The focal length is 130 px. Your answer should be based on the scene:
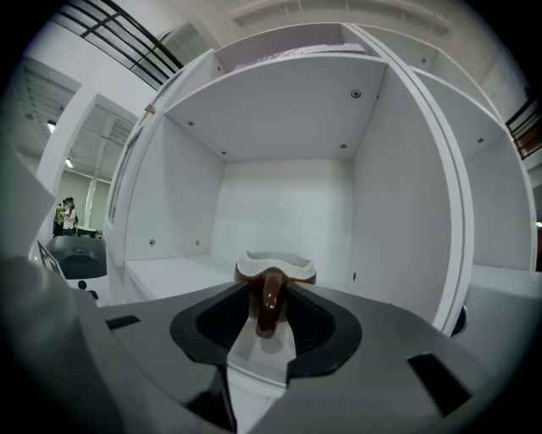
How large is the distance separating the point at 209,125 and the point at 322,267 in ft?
1.39

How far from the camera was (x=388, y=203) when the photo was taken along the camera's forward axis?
5.02 inches

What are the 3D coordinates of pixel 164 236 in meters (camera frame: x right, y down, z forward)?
(-0.240, 0.045, 0.243)

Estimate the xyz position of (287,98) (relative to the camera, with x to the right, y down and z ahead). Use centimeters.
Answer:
(3.0, -19.6, 16.7)

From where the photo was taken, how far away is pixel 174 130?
0.22 m

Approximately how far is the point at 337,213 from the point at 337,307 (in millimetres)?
272

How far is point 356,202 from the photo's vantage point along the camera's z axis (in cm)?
25.0

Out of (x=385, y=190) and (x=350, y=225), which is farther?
(x=350, y=225)

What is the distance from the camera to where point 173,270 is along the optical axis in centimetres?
20.0

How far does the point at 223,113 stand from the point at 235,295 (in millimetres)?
300

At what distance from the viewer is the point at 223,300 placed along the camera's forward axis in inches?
2.75

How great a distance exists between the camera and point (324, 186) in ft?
1.01

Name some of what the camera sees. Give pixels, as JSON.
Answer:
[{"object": "brown cup", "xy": [275, 265]}]

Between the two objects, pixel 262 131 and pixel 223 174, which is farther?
pixel 223 174

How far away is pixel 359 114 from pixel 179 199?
1.360 ft

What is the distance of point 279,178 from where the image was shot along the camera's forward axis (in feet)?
1.15

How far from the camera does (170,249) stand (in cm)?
25.8

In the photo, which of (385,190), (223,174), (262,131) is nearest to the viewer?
(385,190)
